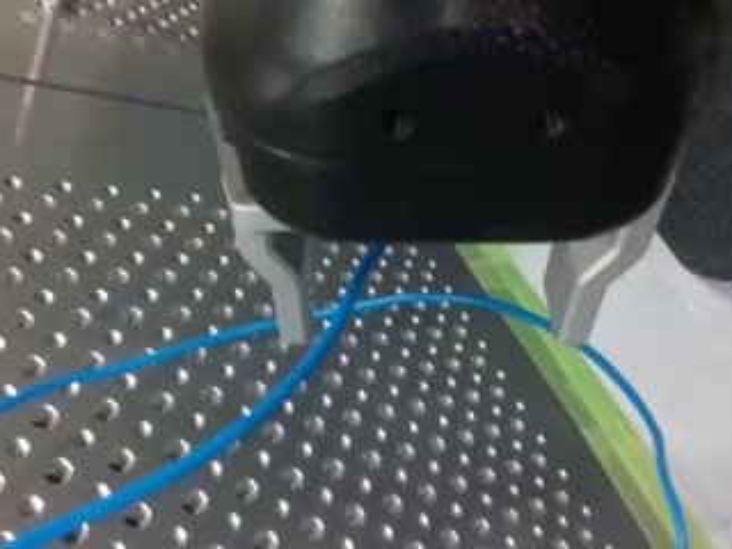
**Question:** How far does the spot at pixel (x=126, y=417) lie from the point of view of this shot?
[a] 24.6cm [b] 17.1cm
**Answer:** a

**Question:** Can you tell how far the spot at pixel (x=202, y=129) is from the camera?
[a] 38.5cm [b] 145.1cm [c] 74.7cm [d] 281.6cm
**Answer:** a

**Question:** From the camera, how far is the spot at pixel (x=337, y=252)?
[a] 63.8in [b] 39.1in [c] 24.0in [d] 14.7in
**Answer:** d

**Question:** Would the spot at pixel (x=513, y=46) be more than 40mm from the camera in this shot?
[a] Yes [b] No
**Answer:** a

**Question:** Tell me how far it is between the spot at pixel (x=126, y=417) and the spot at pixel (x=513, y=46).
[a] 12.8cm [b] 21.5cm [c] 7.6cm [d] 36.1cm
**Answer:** b

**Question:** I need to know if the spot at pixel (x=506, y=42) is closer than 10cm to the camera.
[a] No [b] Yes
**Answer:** b

